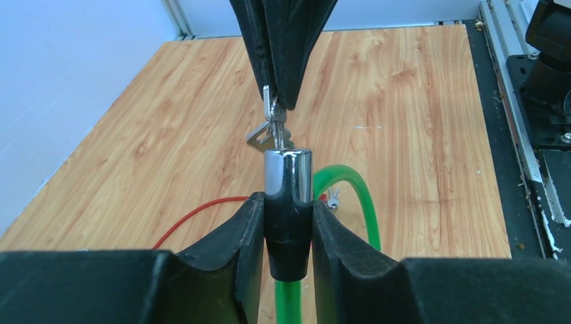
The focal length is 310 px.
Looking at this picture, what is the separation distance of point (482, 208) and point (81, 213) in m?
0.568

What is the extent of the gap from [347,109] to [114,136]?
43.9 centimetres

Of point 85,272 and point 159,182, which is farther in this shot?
point 159,182

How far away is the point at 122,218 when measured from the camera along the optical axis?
1.497ft

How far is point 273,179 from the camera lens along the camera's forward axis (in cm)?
12.8

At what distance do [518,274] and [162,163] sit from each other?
1.748 ft

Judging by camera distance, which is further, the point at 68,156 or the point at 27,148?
the point at 68,156

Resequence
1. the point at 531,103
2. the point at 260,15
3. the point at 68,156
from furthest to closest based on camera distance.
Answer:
the point at 68,156 → the point at 531,103 → the point at 260,15

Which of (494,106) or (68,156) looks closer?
(494,106)

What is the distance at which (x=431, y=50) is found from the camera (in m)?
0.561

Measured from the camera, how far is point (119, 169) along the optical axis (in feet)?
1.723

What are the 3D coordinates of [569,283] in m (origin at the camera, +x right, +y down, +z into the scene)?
(0.031, 0.013, 0.033)

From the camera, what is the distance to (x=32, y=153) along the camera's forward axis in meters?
0.520

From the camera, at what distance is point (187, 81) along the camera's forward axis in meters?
0.657

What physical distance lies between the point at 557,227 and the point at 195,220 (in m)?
0.435

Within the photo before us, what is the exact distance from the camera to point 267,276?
35.6cm

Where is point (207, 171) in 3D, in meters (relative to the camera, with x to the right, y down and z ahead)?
(-0.122, 0.016, 0.481)

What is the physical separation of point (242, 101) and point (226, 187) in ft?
0.644

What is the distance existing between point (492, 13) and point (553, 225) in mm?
470

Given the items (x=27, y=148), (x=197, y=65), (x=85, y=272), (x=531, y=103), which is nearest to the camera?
(x=85, y=272)

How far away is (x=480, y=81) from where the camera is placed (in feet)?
1.645

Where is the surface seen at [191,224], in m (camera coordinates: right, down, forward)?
(-0.130, 0.086, 0.424)

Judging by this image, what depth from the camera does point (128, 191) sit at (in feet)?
1.602
